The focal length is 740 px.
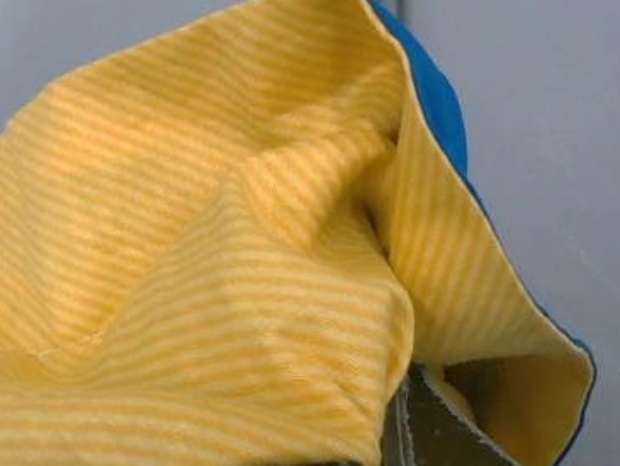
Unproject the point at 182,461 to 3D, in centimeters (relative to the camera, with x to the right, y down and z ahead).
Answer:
(-1.5, 2.8, 9.0)

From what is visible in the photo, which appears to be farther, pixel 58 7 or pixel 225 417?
pixel 58 7

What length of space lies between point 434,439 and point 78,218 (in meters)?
0.08

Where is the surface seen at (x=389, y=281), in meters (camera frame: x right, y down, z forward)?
(0.013, 0.008, 0.115)

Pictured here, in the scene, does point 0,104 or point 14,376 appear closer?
point 14,376

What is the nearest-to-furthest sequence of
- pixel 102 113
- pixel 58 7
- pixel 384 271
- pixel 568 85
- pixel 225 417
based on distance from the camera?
1. pixel 225 417
2. pixel 384 271
3. pixel 102 113
4. pixel 568 85
5. pixel 58 7

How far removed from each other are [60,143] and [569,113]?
46.5 cm

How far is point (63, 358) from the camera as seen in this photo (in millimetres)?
128

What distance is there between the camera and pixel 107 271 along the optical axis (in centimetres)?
13.1

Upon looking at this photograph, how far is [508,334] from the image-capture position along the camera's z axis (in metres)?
0.13

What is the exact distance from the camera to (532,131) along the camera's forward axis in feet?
1.91

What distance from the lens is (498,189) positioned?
65.5 cm

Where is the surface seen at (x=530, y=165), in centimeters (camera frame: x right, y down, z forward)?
(18.5, -5.6, 59.9)

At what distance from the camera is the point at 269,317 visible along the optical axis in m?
0.10

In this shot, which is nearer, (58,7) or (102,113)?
(102,113)

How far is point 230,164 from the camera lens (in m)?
0.13

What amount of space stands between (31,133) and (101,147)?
15 millimetres

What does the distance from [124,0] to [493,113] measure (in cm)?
31.6

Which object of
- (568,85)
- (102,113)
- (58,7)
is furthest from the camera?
(58,7)

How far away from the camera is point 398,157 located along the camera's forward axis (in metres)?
0.12

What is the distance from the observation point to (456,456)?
83 mm

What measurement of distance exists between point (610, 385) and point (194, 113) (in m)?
0.56
